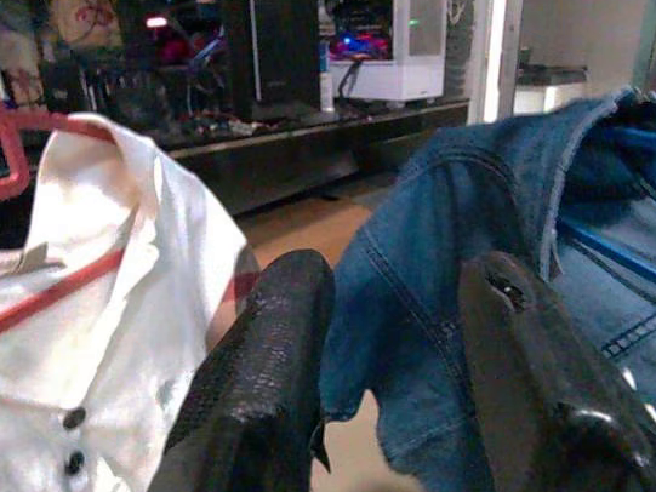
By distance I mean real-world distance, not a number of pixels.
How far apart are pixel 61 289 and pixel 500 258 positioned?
23.8 cm

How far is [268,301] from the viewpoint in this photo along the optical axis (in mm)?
79

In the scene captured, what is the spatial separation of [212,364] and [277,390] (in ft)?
0.035

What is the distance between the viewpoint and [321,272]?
93 mm

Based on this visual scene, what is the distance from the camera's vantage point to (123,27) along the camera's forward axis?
1044 millimetres

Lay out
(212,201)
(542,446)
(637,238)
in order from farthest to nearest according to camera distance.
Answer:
(212,201) > (637,238) > (542,446)

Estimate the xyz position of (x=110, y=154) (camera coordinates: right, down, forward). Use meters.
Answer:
(-0.122, -0.051, 0.286)

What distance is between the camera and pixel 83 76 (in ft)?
2.924

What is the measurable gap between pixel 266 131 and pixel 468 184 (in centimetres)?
70.9

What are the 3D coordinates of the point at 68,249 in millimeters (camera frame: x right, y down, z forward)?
(-140, 2, 275)

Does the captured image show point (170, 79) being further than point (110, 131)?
Yes

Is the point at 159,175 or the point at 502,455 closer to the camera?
the point at 502,455

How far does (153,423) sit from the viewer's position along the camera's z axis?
0.964 ft

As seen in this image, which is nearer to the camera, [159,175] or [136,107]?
[159,175]

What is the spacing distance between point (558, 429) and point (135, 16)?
1182mm

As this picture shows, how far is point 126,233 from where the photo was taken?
0.294 metres

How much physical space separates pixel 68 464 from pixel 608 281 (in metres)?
0.280

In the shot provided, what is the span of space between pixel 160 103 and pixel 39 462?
2.673 ft

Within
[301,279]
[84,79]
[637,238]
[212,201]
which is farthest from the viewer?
[84,79]

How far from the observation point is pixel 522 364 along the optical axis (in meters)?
0.067

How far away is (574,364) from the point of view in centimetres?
6.4

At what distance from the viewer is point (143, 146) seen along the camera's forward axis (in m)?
0.282

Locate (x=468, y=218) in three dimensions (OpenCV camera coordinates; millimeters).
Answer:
(67, -13, 234)
